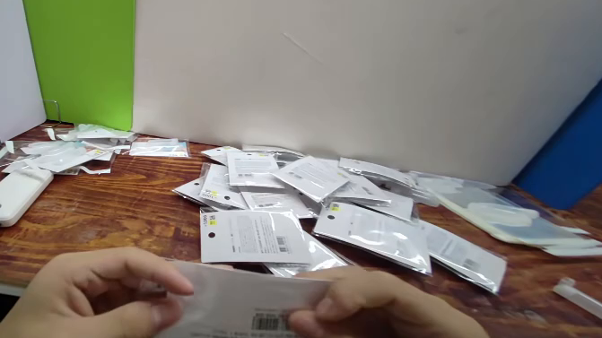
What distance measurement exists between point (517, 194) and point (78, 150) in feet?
3.02

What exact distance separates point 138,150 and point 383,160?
0.55 meters

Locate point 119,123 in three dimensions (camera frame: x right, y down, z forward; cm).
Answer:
(-42.8, -14.1, 59.7)

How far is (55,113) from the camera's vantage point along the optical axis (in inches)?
22.00

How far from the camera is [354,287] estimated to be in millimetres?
173

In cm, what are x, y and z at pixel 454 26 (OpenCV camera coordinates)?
(24.8, -33.2, 61.1)

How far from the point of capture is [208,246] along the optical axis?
37.1 cm

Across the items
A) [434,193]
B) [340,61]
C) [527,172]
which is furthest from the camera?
[527,172]

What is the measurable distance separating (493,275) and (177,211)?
40.8 cm

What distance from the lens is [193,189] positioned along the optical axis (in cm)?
45.1

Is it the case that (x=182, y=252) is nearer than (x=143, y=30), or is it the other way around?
(x=182, y=252)

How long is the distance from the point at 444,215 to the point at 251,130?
1.288ft

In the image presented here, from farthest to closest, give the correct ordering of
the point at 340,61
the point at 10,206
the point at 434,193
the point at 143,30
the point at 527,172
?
1. the point at 527,172
2. the point at 434,193
3. the point at 340,61
4. the point at 143,30
5. the point at 10,206

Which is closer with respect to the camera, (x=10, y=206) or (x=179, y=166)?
(x=10, y=206)

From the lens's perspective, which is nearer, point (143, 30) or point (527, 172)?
point (143, 30)

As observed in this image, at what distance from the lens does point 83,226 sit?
33.1 centimetres

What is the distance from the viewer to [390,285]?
0.576ft

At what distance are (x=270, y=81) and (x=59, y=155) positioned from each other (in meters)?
0.48

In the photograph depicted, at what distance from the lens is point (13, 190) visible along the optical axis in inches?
11.75

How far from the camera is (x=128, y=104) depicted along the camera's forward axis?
572 millimetres

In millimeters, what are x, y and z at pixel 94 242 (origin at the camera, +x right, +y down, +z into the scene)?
(-254, 136, 319)

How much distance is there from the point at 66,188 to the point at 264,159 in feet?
1.18

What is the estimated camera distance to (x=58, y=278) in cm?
11.7
